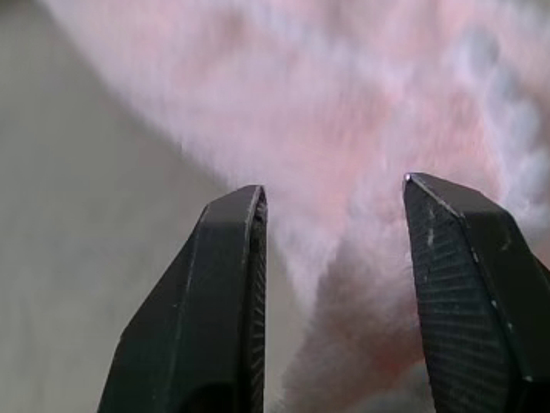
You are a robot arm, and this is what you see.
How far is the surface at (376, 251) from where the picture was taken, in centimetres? Approx. 10.1 centimetres
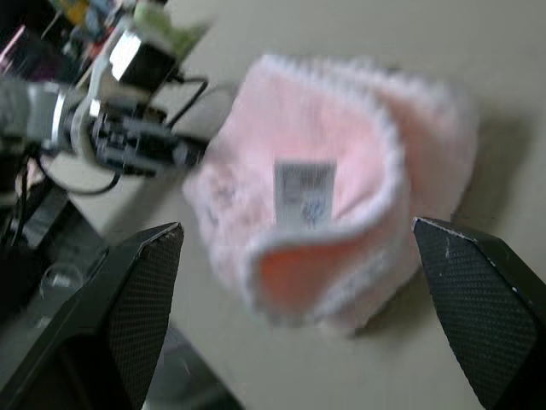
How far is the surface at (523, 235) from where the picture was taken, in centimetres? Approx. 12.7 centimetres
